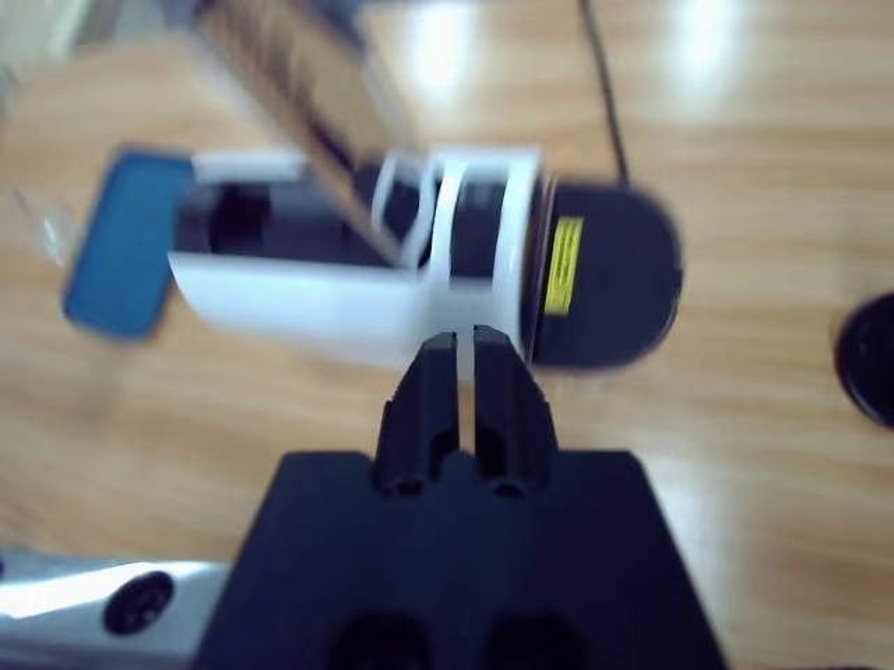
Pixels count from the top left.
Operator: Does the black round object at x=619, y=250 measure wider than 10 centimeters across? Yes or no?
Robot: no
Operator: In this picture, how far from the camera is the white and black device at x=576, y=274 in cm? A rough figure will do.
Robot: 22 centimeters
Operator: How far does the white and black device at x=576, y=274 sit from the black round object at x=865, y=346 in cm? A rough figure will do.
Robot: 28 centimeters
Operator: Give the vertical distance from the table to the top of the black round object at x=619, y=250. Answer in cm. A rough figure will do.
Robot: 17 centimeters
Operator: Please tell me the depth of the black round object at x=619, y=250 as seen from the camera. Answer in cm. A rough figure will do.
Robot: 21 centimeters
